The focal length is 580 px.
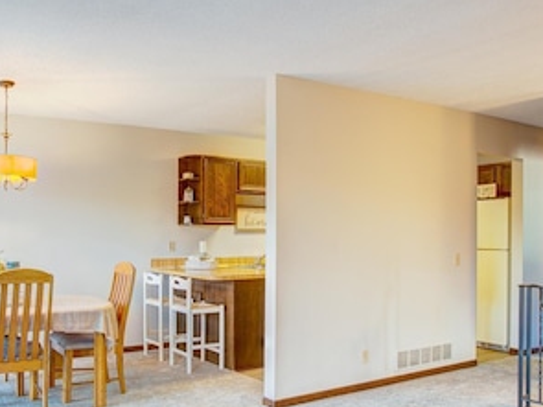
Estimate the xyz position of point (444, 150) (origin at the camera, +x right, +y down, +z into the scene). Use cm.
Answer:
(158, -48, 556)

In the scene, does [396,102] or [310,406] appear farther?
[396,102]

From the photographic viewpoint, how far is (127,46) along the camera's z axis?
11.8ft

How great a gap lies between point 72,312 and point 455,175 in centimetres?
368

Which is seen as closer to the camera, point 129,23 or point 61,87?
point 129,23

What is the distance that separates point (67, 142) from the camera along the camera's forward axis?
579cm

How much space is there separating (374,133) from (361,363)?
1920 millimetres

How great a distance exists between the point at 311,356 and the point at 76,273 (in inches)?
107

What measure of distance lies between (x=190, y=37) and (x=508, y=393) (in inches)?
143

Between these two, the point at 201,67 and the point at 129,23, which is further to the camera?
the point at 201,67

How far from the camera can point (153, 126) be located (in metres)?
6.28

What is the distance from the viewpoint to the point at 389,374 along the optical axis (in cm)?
497

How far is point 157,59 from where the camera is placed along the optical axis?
3869 mm

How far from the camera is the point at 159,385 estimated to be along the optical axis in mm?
4676

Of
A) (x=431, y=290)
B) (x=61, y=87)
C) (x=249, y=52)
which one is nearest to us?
(x=249, y=52)

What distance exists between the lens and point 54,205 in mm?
5684

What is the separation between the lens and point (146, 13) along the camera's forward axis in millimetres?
3067

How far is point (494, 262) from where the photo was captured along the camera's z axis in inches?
255

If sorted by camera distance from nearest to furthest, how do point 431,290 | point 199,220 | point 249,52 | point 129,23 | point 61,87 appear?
point 129,23 → point 249,52 → point 61,87 → point 431,290 → point 199,220

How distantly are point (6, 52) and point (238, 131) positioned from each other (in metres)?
3.33

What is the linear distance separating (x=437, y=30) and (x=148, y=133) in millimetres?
3723

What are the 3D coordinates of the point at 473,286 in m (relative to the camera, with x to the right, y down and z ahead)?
(1.95, 0.82, 5.77)

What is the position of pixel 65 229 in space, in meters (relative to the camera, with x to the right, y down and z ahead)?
(-2.10, 0.26, 5.73)
